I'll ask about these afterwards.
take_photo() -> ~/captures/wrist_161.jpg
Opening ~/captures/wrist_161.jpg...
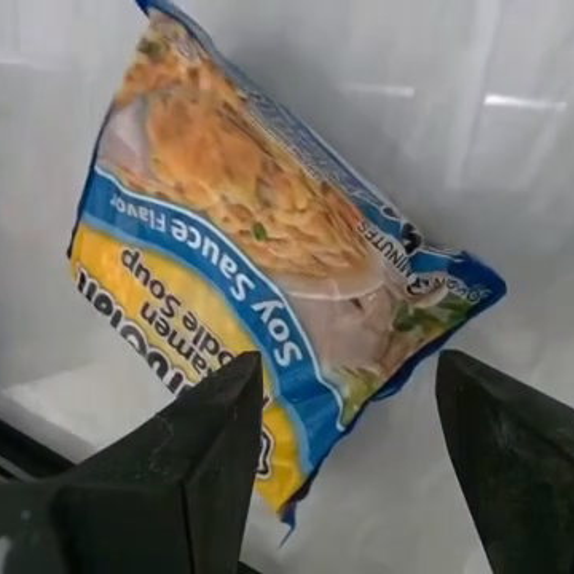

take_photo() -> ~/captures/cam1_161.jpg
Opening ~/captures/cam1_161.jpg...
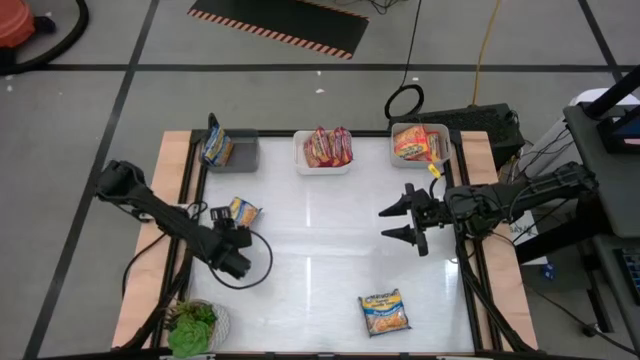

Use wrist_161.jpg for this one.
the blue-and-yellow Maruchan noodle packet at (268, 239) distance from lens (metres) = 0.135
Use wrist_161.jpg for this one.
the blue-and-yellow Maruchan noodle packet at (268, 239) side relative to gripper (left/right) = left
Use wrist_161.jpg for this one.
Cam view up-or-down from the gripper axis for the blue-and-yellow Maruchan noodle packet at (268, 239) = up
